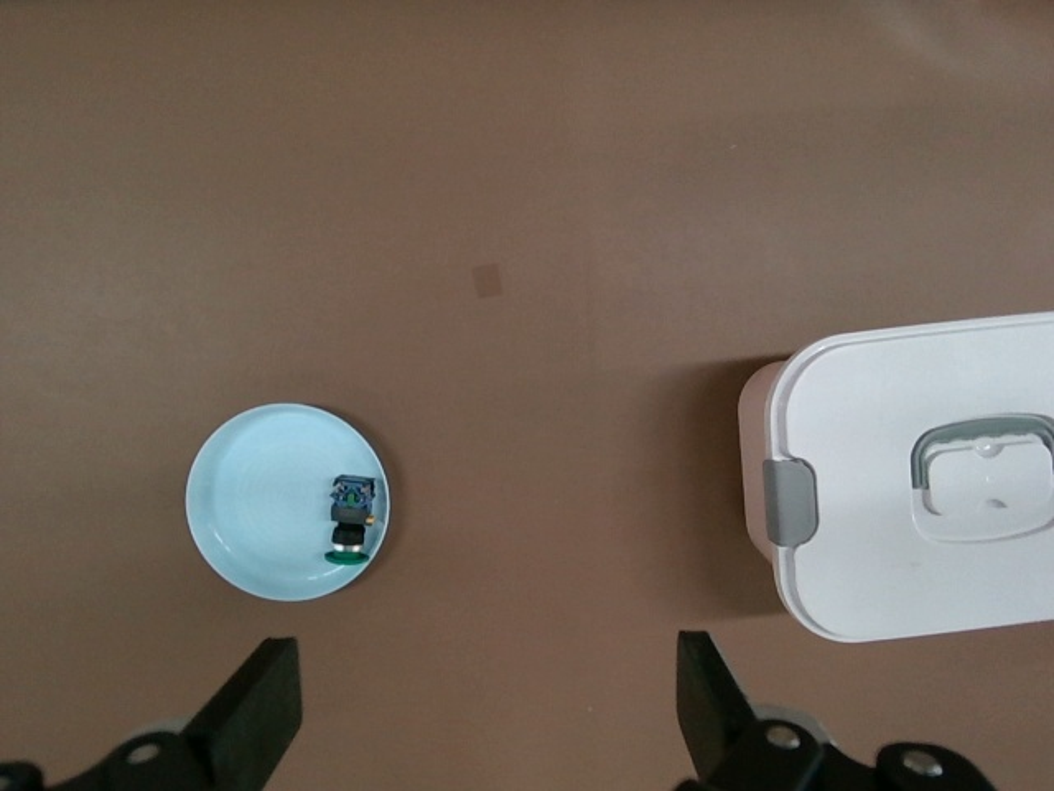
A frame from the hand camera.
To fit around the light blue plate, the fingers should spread 7.3 in.
